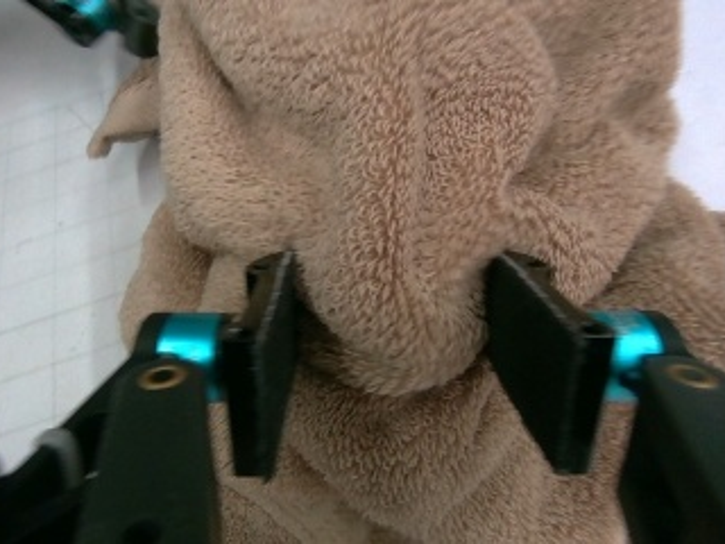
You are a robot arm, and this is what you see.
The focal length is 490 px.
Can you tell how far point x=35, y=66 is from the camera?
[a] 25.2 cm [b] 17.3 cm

a

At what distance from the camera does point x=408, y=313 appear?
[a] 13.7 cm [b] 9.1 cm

b

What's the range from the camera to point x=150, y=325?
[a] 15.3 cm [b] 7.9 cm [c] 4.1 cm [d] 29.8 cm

b

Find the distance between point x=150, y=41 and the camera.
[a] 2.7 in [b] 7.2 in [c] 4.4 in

b

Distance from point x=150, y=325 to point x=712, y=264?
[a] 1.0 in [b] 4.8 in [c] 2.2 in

b

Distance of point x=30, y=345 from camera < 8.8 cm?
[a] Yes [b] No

b

